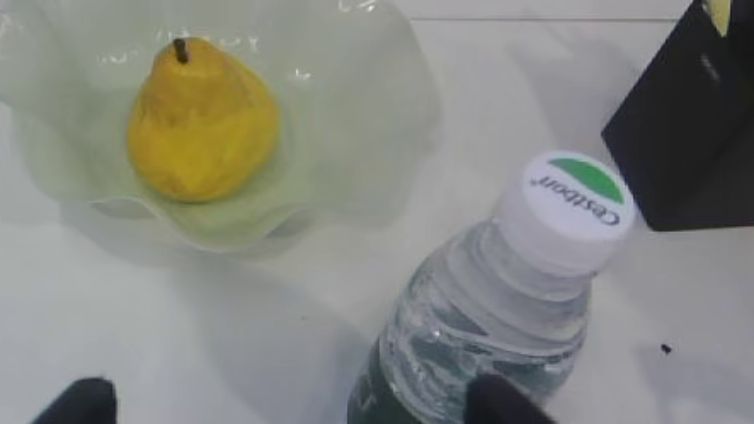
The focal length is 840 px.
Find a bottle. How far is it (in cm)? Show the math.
Location: (496, 303)
Endpoints: (406, 286), (564, 380)
Size in pixels = √((564 - 406)² + (380 - 286)²) = 184 px
Actual size ≈ 5.6 cm
Distance from the camera = focal length · actual size / size in pixels = 840 · 5.6 / 184 = 25.6 cm
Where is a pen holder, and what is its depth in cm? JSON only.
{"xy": [710, 150], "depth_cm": 40.8}
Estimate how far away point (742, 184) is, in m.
0.43
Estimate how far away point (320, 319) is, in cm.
39.0
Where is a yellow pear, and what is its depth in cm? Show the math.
Location: (203, 125)
Endpoints: (168, 196), (236, 60)
Size in pixels = √((236 - 168)² + (196 - 60)²) = 152 px
Actual size ≈ 7.0 cm
Distance from the camera = focal length · actual size / size in pixels = 840 · 7.0 / 152 = 38.7 cm
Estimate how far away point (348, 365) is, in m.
0.38
